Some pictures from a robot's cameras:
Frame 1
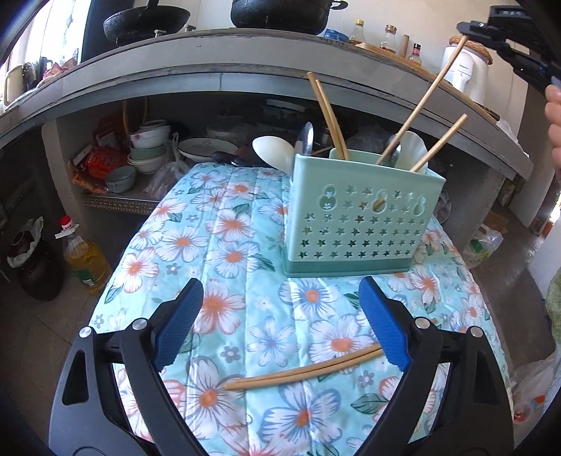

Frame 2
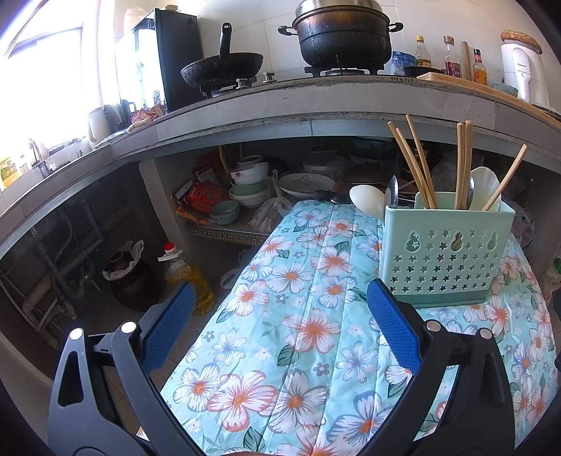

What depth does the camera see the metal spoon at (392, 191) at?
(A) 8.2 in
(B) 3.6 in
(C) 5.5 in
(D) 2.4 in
(A)
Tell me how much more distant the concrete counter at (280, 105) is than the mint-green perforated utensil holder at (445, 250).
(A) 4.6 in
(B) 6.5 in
(B)
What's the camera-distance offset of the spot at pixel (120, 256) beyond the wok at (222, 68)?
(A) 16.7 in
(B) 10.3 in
(B)
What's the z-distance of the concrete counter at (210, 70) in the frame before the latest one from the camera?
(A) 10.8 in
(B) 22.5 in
(A)
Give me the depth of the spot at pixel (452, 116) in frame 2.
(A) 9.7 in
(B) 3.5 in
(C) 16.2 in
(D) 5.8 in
(A)
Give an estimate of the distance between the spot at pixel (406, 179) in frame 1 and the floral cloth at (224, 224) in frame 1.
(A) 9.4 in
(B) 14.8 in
(A)
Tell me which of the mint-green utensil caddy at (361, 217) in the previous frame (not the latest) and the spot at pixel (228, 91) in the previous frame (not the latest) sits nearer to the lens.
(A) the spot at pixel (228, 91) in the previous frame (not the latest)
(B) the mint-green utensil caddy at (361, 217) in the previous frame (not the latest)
(B)
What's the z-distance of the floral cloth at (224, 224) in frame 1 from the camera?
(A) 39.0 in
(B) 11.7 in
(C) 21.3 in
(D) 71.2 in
(B)
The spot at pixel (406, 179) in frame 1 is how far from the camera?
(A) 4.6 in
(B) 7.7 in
(B)
